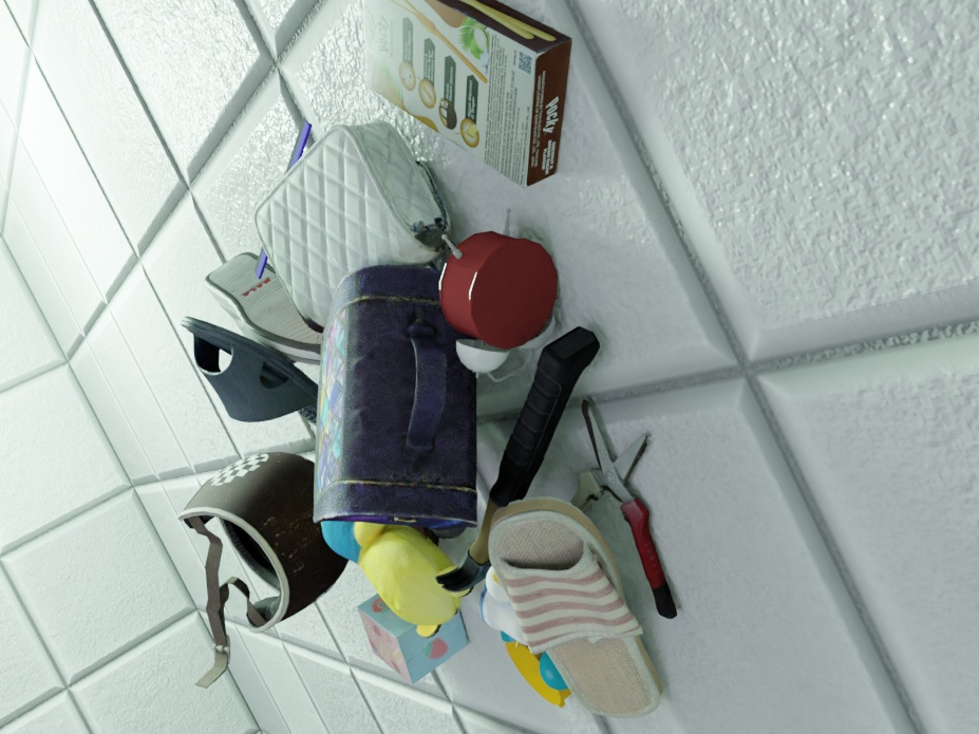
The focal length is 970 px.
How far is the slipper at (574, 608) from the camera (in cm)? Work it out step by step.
Edge pixels: (525, 499), (619, 717)
Physical size across the view ~ 20.3 cm
Size in the image = sqrt((619 - 525)**2 + (717 - 499)**2) = 237 px
Depth = focal length * physical size / size in the image = 970 * 20.3 / 237 = 83.1 cm
